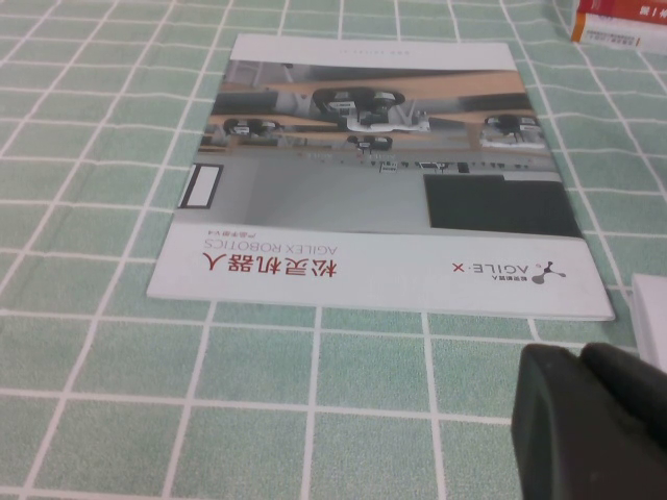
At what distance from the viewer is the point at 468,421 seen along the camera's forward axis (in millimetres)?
262

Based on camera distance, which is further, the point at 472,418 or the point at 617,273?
the point at 617,273

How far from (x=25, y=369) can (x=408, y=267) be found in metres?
0.188

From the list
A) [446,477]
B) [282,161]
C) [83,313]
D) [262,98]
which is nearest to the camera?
[446,477]

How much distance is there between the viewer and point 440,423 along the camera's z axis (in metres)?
0.261

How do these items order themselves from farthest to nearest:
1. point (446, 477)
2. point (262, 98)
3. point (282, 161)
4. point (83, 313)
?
point (262, 98) > point (282, 161) > point (83, 313) > point (446, 477)

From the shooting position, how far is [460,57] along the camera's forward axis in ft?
1.659

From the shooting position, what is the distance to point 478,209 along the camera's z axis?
0.361m

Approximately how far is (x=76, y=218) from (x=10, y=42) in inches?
10.48

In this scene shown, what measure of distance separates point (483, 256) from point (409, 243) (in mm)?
39

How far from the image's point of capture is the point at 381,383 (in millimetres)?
277

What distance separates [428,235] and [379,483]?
147mm

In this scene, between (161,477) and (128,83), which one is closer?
(161,477)

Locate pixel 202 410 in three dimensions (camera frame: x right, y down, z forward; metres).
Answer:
(-0.056, 0.066, 0.270)

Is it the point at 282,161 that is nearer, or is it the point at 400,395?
the point at 400,395

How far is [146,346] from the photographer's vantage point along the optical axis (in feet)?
0.978

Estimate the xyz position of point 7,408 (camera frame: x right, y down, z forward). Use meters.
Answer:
(-0.142, 0.066, 0.276)

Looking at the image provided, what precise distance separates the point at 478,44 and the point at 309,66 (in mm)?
142

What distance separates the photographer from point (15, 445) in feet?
0.862

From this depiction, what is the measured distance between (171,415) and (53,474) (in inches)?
1.93

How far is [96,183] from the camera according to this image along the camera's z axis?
39.4 cm

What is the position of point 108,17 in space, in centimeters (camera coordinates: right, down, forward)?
(-20.4, -21.5, 57.4)

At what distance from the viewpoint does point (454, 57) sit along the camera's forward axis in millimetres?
506
